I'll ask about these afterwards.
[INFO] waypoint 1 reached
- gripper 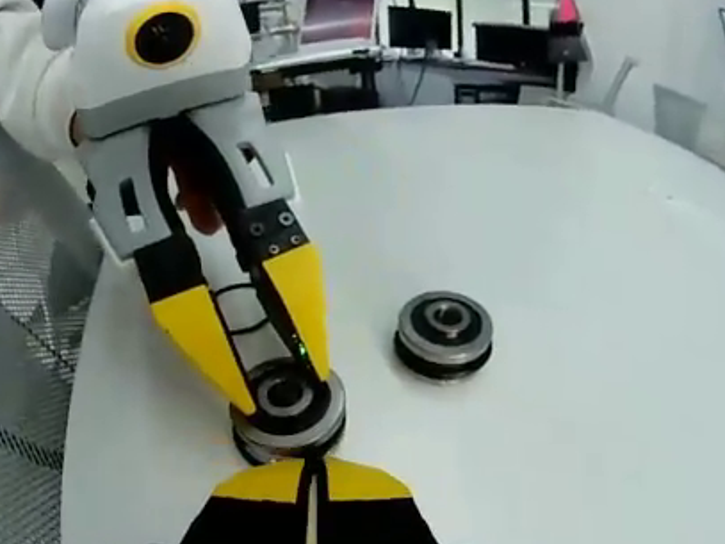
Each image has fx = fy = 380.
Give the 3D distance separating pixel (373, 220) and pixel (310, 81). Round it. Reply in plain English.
That's roughly 132 in.

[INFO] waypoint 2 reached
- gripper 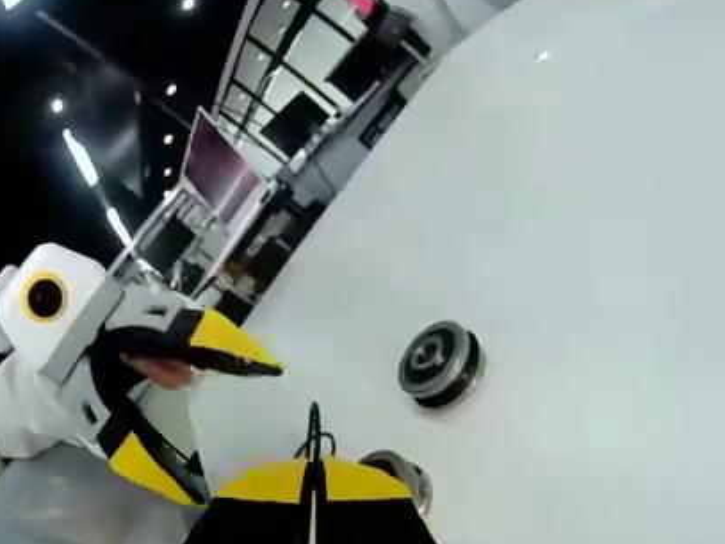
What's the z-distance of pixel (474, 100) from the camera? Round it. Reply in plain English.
Roughly 18 in.

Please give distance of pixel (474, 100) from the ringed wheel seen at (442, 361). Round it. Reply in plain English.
Just about 17 in.

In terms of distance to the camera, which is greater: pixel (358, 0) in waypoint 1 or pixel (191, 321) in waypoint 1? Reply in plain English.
Pixel (358, 0) in waypoint 1, by depth.

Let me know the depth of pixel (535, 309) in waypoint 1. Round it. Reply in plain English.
8 in from the camera.

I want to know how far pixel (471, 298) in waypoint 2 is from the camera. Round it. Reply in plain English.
Looks like 9 in.

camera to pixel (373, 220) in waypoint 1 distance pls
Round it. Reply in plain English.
I'd say 11 in.

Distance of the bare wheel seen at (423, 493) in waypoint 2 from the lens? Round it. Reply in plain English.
About 5 in from the camera.

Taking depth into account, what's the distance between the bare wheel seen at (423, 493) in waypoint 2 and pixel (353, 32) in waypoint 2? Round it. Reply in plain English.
That's roughly 137 in.

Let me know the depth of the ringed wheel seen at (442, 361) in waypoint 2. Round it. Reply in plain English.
I'd estimate 7 in.

